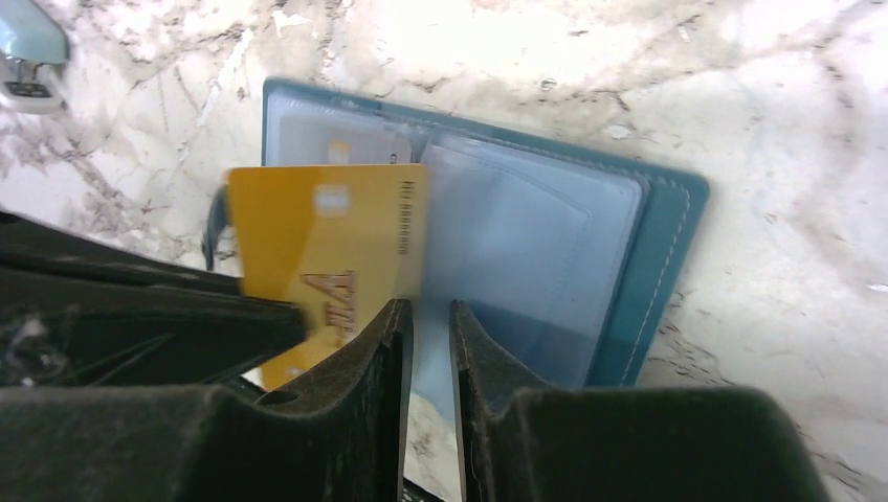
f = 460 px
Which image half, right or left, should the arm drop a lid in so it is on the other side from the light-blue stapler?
Right
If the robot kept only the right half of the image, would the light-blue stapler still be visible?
No
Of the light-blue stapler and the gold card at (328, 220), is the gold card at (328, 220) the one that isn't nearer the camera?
No
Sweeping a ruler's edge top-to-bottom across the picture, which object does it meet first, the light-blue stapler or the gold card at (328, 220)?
The light-blue stapler
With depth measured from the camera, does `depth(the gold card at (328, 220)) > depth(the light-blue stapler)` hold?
No
